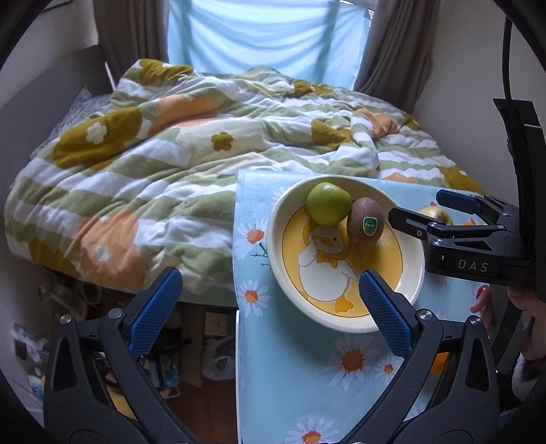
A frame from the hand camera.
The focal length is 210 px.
Query: Depth of the spot at <358, 128> from the viewer in centimeters? A rough figure will do.
Result: 70 centimeters
Query: Tell me the distance between the spot at <153, 153> and the spot at <358, 128>. In centimeters, please. A rough figure will do.
Result: 70 centimeters
Query: Okay, the spot at <111, 270> versus the spot at <116, 112>: which one's closer to the camera?
Result: the spot at <111, 270>
Query: Tell me if the spot at <153, 153> is nearer to the camera than 30 centimeters. Reply YES or NO.
Result: NO
Query: How much distance separates the camera from the spot at <231, 43> in centimeters? A rough figure will do.
Result: 103 centimeters
